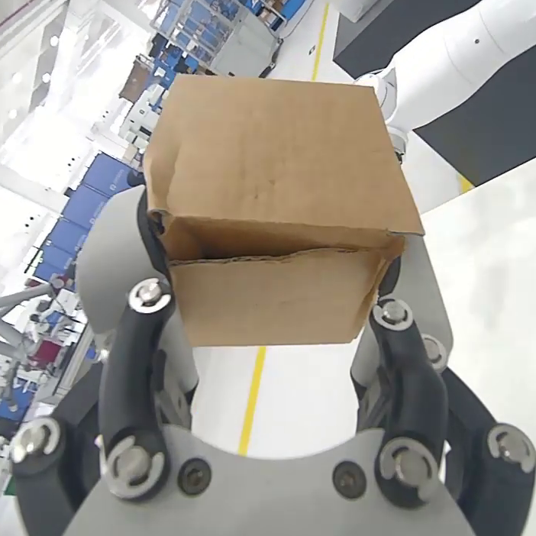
To fit around the brown box located at (x=282, y=202), the fingers should spread seven centimetres.
